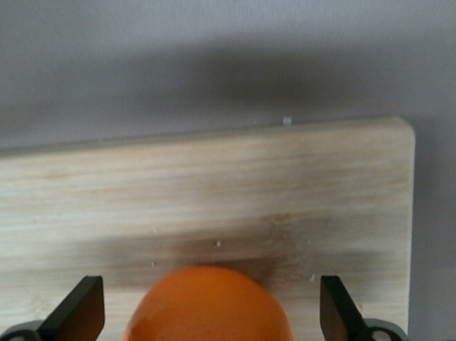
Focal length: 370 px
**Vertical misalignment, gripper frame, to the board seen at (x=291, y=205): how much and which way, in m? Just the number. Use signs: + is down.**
-0.037

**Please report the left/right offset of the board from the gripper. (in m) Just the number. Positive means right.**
0.034

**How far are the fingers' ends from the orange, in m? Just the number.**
0.034

